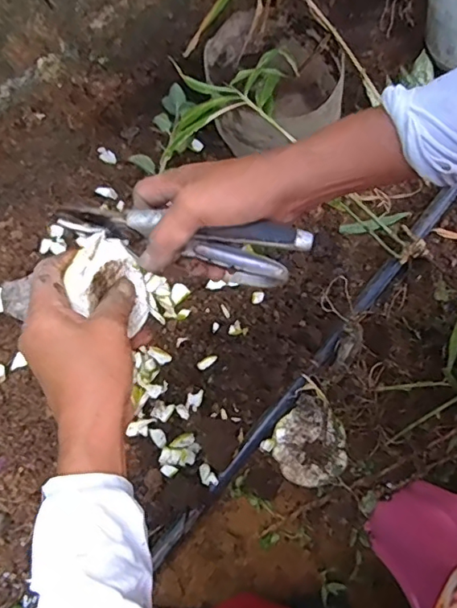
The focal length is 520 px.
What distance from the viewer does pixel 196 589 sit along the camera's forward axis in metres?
0.633

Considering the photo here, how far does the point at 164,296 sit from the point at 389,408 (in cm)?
30.3

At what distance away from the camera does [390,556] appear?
1.905 feet

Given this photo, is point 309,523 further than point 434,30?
No

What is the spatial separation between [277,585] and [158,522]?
0.550 feet

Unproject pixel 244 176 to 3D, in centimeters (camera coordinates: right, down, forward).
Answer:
(1.1, -8.1, 33.9)

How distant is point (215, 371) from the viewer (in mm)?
619

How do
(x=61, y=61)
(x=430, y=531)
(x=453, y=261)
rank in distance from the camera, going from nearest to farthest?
(x=430, y=531)
(x=61, y=61)
(x=453, y=261)

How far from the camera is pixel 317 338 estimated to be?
0.638 meters

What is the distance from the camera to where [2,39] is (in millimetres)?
545

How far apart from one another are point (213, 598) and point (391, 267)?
46.9 cm

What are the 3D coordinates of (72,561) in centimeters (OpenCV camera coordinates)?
(-7.9, 13.2, 26.6)

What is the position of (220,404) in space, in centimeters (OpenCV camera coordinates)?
(-1.0, 12.4, 63.5)

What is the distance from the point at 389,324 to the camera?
25.67 inches

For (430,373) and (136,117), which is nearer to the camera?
(430,373)

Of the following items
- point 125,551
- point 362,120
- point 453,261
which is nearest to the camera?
point 125,551

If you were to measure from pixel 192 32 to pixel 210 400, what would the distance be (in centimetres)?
47.5

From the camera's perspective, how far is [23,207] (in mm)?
712

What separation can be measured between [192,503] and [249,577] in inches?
5.12

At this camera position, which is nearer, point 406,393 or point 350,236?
point 406,393

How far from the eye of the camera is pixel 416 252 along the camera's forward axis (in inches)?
25.55

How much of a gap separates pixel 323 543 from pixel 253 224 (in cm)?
45.1

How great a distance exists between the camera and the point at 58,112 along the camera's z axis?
0.660 m
